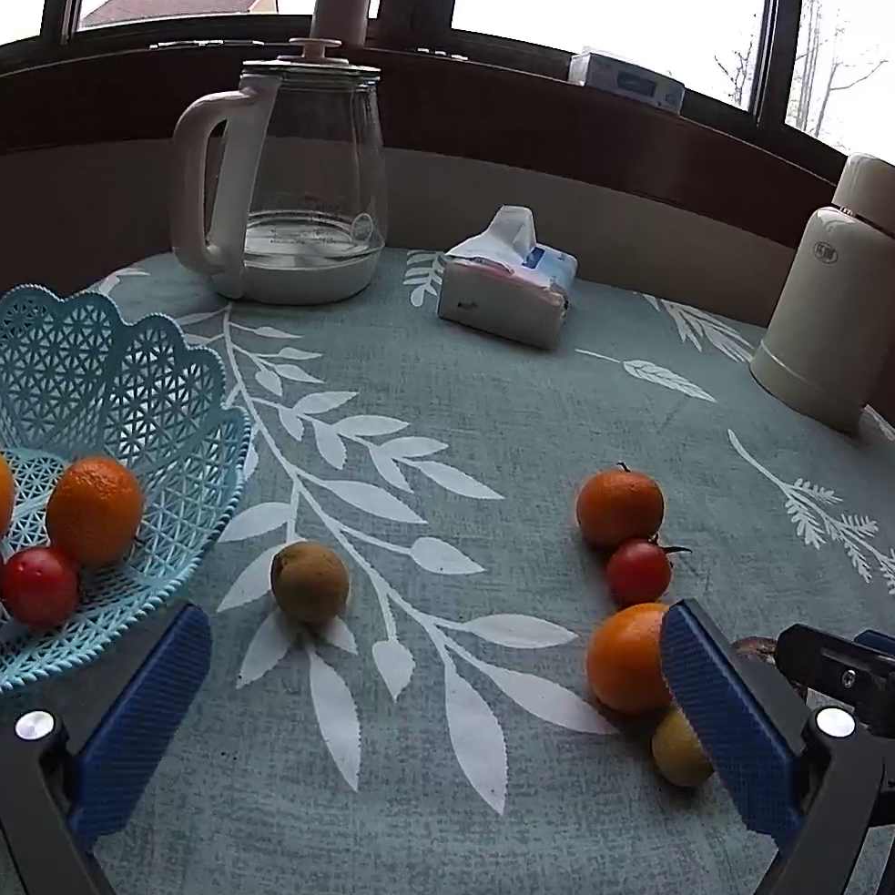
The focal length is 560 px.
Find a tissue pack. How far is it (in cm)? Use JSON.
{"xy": [504, 282], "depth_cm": 39.4}
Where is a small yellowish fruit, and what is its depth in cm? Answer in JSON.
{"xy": [681, 759], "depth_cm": 14.3}
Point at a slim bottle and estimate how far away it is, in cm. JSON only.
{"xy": [853, 279], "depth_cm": 35.4}
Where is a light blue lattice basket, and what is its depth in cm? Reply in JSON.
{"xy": [44, 377], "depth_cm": 22.3}
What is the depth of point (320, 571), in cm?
17.8
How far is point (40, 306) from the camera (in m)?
0.218
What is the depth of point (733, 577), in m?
0.236
